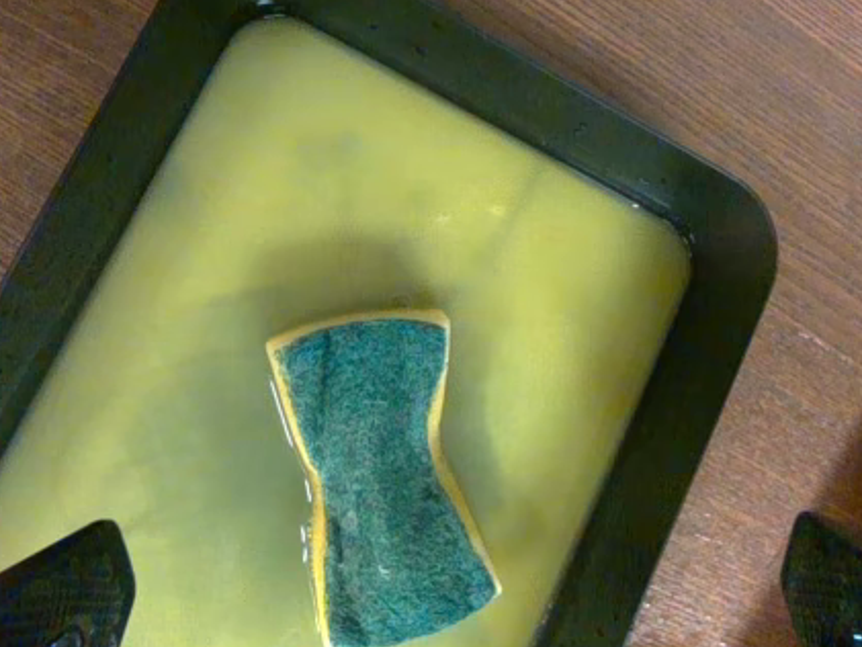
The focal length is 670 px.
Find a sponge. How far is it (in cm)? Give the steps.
Pixel: (404, 576)
Edges: (353, 315), (414, 637)
Apparent span = sqrt((414 - 353)**2 + (637 - 315)**2) = 328 px
True span ~ 9.2 cm
Depth = focal length * true span / apparent span = 670 * 9.2 / 328 = 18.8 cm
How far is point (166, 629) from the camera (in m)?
0.20
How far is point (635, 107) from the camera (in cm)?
24.1
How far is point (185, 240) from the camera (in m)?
0.20
